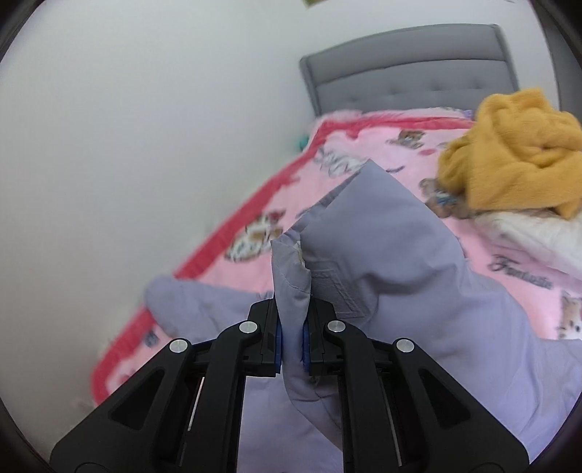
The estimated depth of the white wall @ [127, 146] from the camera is 26 in.
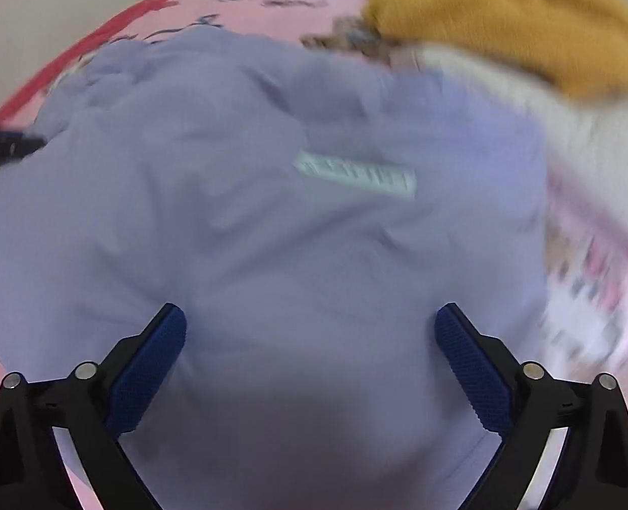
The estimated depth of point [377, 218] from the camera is 6 in.
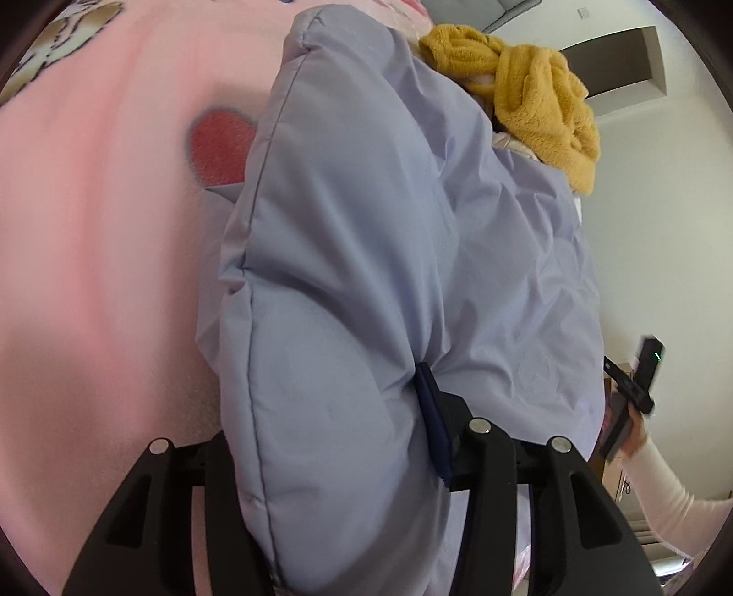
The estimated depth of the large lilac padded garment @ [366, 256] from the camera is 3 in.
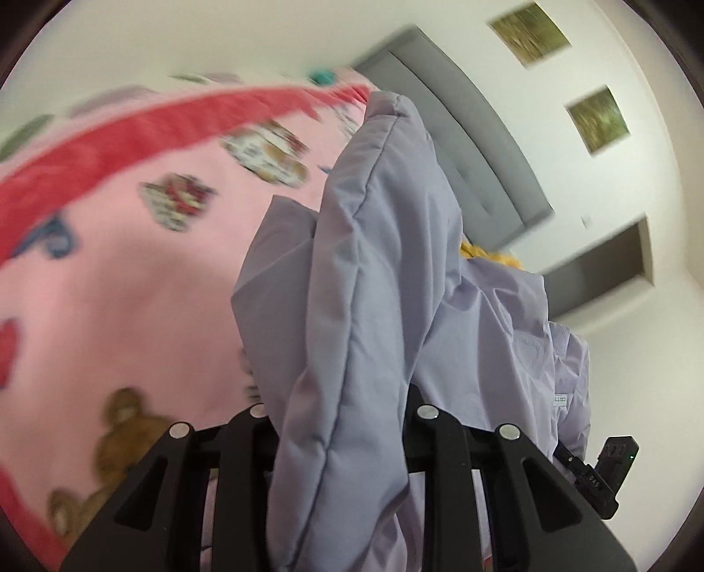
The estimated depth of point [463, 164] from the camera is 57 in.
